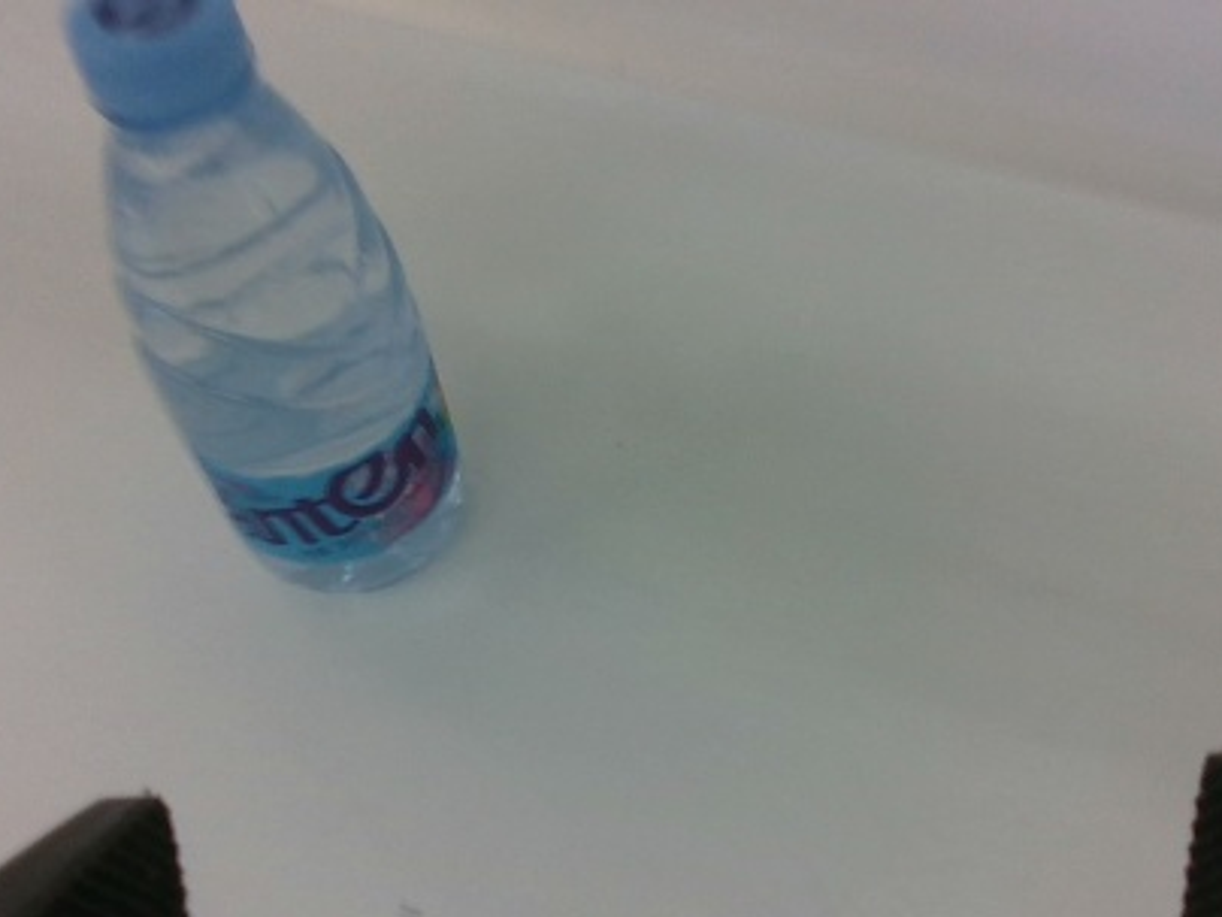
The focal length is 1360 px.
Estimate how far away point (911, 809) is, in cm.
34.5
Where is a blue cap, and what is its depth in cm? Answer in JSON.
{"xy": [161, 49], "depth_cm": 25.9}
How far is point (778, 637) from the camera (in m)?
0.375
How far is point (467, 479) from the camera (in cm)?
40.8
